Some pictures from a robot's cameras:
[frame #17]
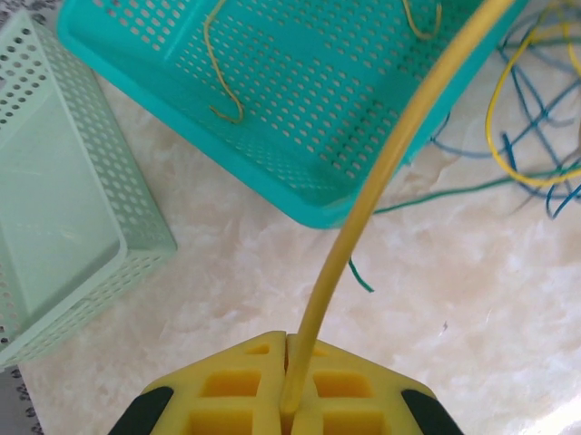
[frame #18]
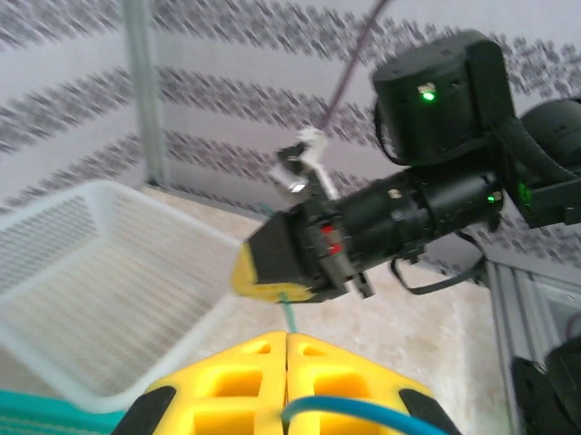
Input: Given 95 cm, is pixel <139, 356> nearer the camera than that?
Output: yep
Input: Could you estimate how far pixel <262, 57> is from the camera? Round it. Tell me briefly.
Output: Its depth is about 61 cm.
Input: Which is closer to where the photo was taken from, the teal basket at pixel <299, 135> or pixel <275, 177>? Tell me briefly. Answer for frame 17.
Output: The closer one is pixel <275, 177>.
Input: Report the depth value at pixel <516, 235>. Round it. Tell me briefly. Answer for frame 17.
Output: The camera is 26 cm from pixel <516, 235>.
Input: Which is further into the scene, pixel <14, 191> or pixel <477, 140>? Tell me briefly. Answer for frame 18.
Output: Probably pixel <14, 191>.
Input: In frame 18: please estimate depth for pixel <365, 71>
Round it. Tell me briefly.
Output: Pixel <365, 71> sits about 57 cm away.
